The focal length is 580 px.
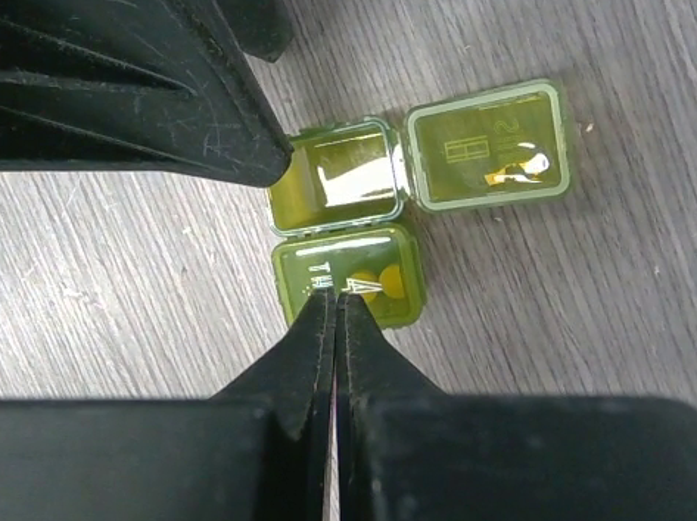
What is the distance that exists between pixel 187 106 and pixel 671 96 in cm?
12.4

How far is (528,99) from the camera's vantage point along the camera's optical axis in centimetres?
13.6

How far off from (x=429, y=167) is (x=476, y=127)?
1.6 centimetres

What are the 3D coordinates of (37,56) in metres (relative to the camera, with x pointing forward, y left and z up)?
(0.100, 0.055, 0.036)

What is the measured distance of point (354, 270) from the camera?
0.16 meters

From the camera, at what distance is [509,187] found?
143mm

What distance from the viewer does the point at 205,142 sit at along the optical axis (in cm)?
13.0

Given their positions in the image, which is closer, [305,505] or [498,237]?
[305,505]

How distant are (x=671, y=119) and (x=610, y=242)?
0.119 feet

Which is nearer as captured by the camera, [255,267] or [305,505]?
[305,505]

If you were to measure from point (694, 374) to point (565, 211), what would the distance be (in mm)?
60

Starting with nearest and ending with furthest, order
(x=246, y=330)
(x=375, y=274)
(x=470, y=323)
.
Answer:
1. (x=375, y=274)
2. (x=470, y=323)
3. (x=246, y=330)

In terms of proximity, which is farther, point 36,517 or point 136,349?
point 136,349

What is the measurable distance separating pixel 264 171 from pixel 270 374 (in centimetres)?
6.5

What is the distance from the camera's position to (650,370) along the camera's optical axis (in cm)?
16.9

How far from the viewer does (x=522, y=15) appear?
15.6cm

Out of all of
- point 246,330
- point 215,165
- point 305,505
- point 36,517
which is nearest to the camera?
point 36,517

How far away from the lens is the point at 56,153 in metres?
0.12

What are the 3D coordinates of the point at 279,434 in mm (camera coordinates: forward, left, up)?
(42, 5, -13)

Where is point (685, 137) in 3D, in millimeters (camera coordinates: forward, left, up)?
(153, -90, 33)

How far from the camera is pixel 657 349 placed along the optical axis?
0.17 meters

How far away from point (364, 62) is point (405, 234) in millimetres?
55

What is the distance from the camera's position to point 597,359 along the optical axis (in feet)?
0.57
